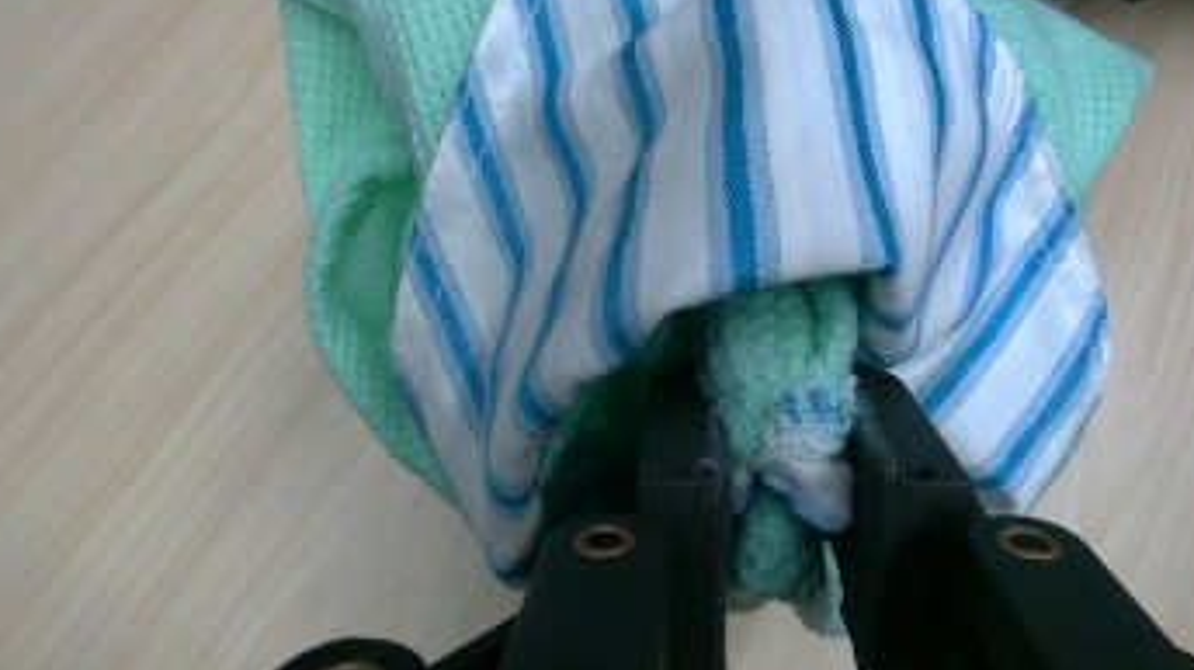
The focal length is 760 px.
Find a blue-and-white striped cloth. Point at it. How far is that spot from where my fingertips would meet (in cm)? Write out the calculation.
Where the fingertips would meet: at (769, 425), depth ≈ 11.4 cm
Blue-and-white striped cloth: at (744, 123), depth ≈ 7.3 cm
Forward = object depth − fingertip depth = 7.3 − 11.4 = -4.1 cm
Right of the fingertips ≈ -0.6 cm
Down from the fingertips ≈ -3.2 cm
Straight-line distance = √(forward² + right² + down²) = √((-4.1)² + (-0.6)² + (-3.2)²) = 5.2 cm
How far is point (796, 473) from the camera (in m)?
0.086
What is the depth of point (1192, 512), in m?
0.221
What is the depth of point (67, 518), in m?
0.199
